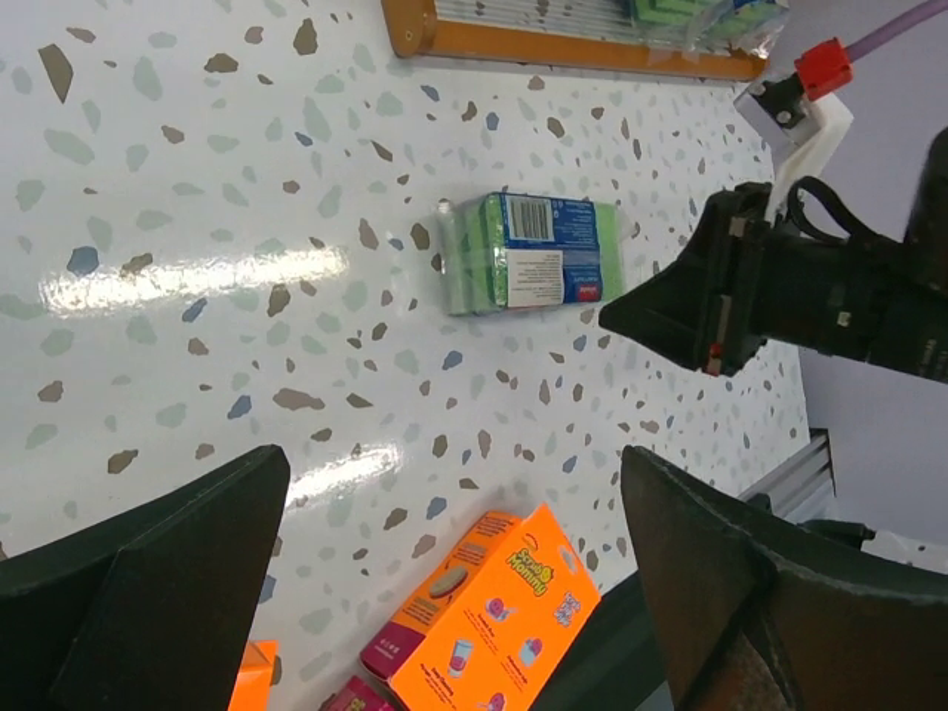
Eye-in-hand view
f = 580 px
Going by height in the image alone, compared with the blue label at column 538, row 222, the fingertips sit lower.
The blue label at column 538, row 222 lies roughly 0.260m from the fingertips.
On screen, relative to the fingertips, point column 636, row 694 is lower.
